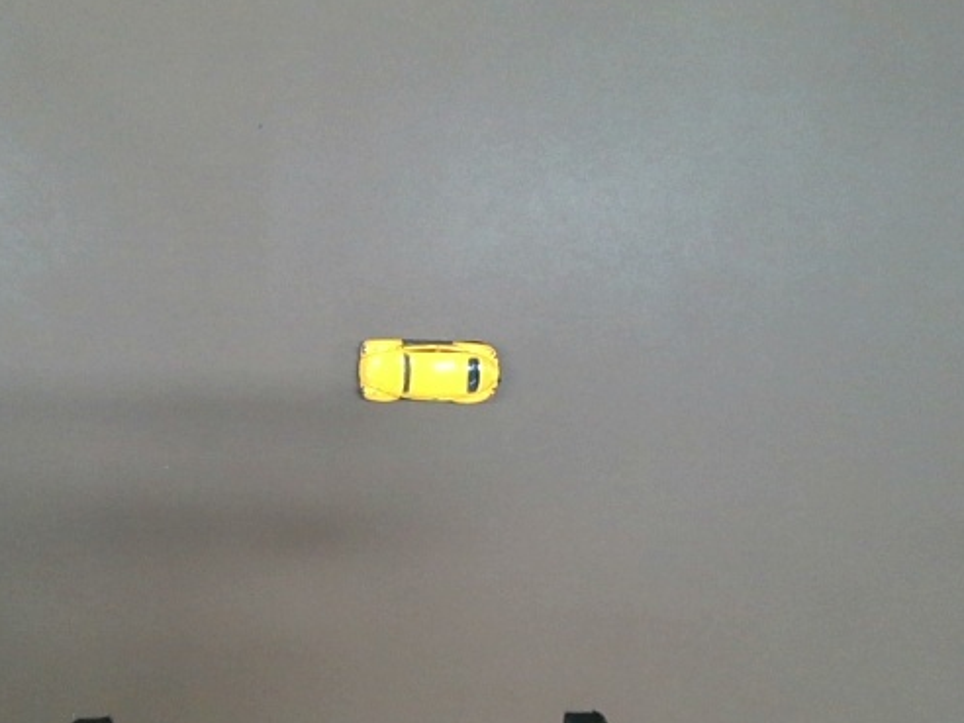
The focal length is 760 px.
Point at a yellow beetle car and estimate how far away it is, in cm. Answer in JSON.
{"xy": [398, 369], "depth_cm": 55.1}
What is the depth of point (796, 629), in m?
0.613
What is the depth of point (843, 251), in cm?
55.4
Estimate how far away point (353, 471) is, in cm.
61.1
